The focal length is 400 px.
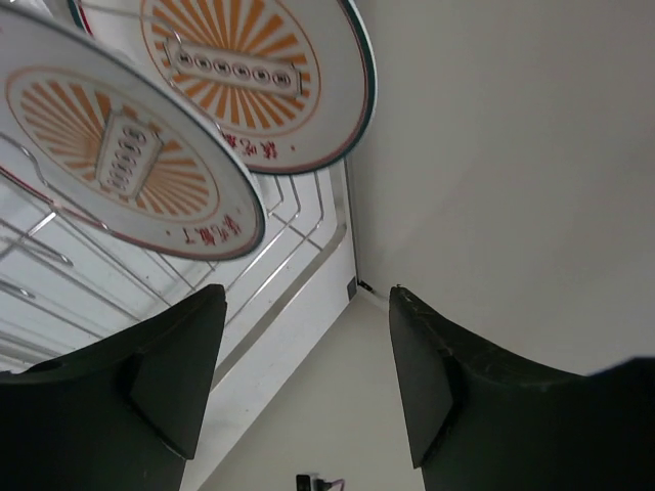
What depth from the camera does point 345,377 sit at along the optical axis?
1.04m

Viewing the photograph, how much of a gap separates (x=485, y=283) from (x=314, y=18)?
1.865 feet

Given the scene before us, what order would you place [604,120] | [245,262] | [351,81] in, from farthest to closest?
[245,262]
[604,120]
[351,81]

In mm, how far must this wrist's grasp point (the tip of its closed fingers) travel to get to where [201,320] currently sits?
42

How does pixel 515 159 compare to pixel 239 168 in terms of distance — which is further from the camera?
pixel 515 159

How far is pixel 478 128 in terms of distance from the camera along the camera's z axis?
43.6 cm

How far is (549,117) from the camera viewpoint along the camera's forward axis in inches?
14.67

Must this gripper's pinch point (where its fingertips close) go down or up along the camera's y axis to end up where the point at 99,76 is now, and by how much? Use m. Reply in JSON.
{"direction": "up", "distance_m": 0.086}

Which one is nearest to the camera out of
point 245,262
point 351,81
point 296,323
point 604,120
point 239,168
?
point 239,168

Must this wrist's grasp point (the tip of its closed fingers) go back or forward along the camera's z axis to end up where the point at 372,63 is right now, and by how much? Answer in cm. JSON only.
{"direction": "forward", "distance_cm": 5.0}

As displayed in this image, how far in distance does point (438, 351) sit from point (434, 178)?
0.49 m

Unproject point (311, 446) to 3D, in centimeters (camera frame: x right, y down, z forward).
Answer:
(-1.9, 48.1, 97.6)

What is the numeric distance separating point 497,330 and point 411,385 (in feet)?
2.38

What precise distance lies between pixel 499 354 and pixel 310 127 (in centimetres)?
21.6

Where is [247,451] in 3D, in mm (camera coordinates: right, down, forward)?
(-178, 498, 982)

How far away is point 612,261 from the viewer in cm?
45.1

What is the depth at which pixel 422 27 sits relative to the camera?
0.39m

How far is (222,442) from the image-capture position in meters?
0.87

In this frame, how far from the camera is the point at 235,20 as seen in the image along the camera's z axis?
8.51 inches

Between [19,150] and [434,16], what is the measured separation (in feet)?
1.16

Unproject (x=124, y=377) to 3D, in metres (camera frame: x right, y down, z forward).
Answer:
(-0.037, 0.024, 0.075)

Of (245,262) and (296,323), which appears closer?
(245,262)

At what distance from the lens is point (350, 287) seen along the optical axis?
1006 mm

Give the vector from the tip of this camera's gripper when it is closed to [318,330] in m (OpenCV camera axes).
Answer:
(0.003, 0.184, 0.842)

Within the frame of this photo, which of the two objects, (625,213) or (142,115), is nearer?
(142,115)

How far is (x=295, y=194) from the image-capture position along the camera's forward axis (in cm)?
55.7

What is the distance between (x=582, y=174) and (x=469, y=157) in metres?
0.12
